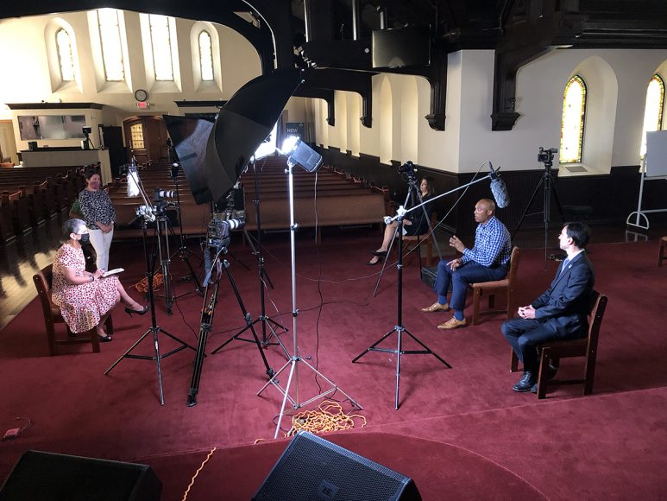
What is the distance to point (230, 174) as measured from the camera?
239 centimetres

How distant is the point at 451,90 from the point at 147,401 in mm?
6236

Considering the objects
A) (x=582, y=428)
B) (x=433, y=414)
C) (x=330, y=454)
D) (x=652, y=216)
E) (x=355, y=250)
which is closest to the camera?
(x=330, y=454)

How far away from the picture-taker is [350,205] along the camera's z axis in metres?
7.69

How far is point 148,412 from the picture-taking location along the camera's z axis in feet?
11.1

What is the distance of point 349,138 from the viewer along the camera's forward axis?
48.0 feet

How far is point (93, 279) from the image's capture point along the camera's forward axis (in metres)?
4.26

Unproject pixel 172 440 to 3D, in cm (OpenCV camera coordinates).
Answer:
(-96, 113, 307)

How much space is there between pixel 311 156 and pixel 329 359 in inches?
68.3

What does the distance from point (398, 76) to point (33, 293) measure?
7.76 meters

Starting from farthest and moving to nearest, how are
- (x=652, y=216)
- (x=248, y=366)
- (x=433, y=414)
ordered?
(x=652, y=216)
(x=248, y=366)
(x=433, y=414)

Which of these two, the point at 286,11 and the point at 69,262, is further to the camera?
the point at 286,11

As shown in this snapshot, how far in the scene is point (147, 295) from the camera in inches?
217

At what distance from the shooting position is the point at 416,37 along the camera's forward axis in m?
7.41

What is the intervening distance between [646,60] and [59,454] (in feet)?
31.2

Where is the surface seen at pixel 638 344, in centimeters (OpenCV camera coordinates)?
(249, 76, 419)

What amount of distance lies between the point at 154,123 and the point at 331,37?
13147 millimetres

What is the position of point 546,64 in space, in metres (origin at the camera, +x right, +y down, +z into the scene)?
(3.21, -2.80, 7.75)

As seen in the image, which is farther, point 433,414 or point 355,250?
point 355,250

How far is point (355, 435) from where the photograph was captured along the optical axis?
263 cm

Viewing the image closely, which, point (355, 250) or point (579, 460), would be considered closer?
point (579, 460)

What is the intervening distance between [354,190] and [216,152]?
616 centimetres

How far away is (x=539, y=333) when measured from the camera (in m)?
3.42
